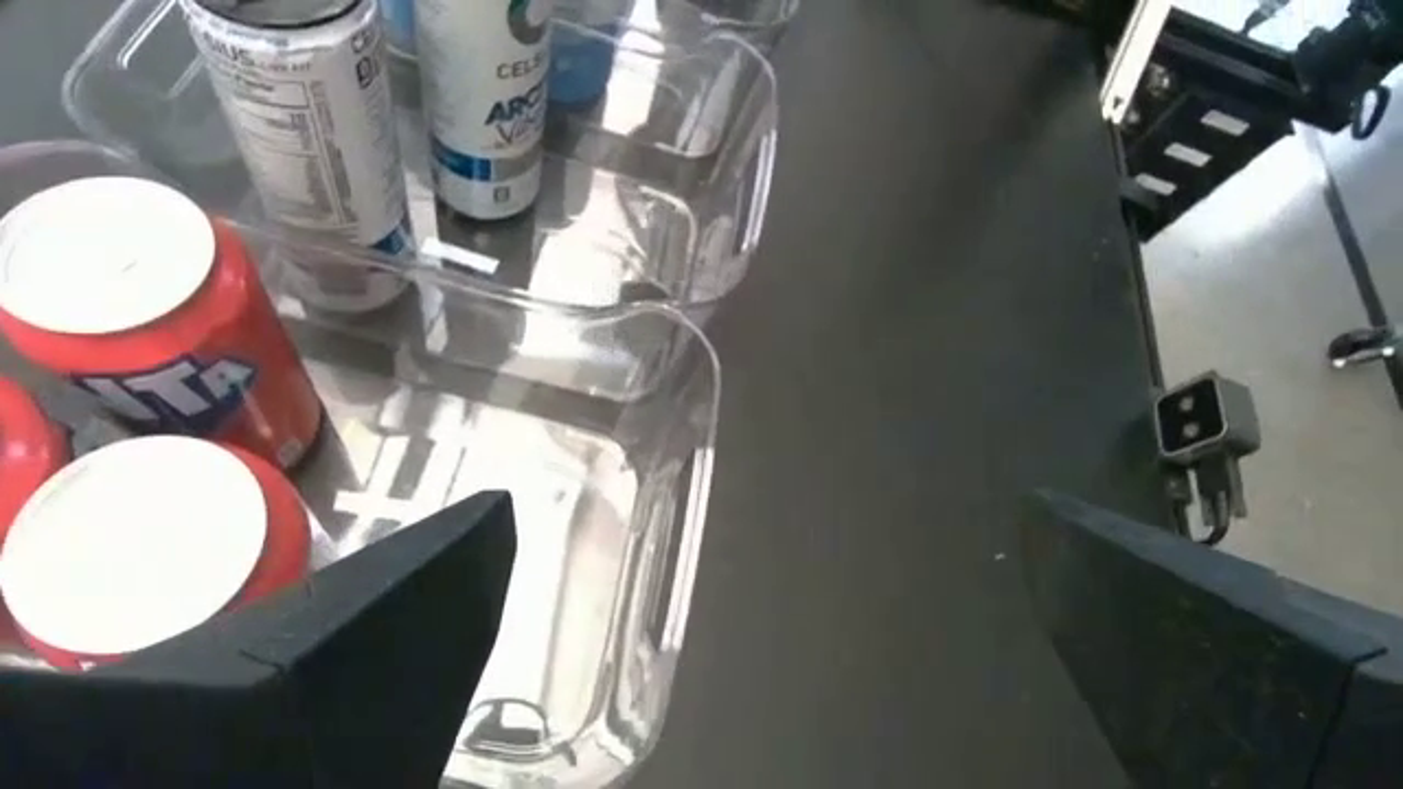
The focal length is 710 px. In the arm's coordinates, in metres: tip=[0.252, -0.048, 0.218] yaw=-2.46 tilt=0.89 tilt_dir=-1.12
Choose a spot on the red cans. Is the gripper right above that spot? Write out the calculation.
Red cans: pixel (121, 261)
Spot straight below the gripper: (588, 695)
Gap right in the image ≈ -0.155 m
Gap up in the image ≈ 0.093 m
Image right, in the arm's axes = (cos(yaw), sin(yaw)) = (cos(-2.46), sin(-2.46)) = (-0.777, -0.630)
Image up, in the arm's axes = (-sin(yaw), cos(yaw)) = (0.630, -0.777)
Move = gap right × image right + gap up × image up = -0.155 × (-0.777, -0.630) + 0.093 × (0.630, -0.777) = (0.179, 0.025) m
Target = tip + move = (0.252, -0.048) + (0.179, 0.025) = (0.431, -0.023) m
Distance to move = √(0.179² + 0.025²) = 0.181 m
Lined up (within 0.02 m)? 0.181 ≥ 0.02, so no
